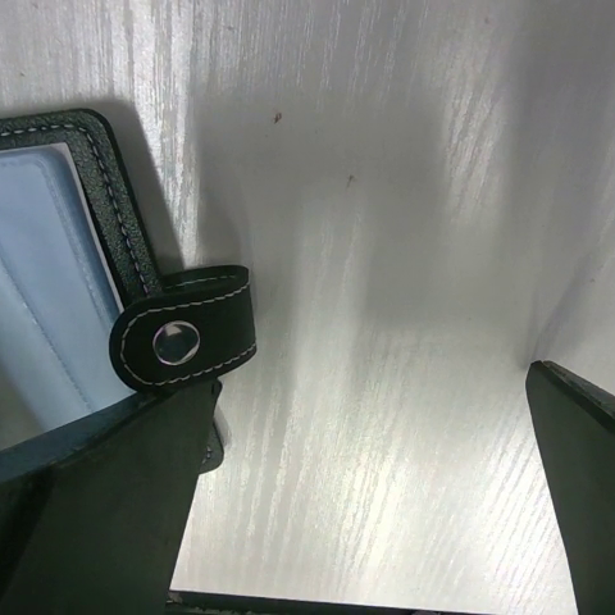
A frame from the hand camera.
What would you say the width of the snap strap at column 182, row 340 is (centimeters)? Number only. 3.0
Checking: how far is the snap strap at column 182, row 340 from my camera right now (centimeters)? Number only. 12.0
